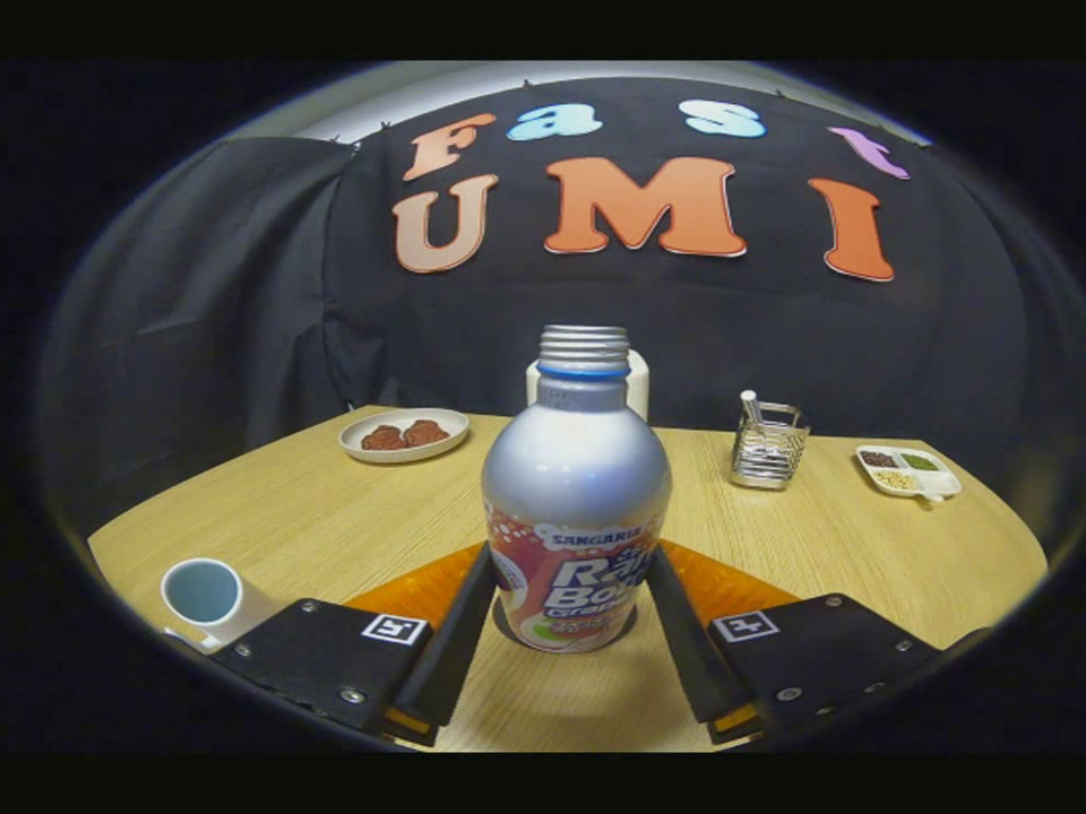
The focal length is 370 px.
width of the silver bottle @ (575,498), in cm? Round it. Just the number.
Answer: 6
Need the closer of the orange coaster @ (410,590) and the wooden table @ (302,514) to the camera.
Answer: orange coaster
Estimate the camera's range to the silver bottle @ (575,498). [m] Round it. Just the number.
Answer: 0.10
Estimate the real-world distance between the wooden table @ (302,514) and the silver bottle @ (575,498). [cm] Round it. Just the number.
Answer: 40
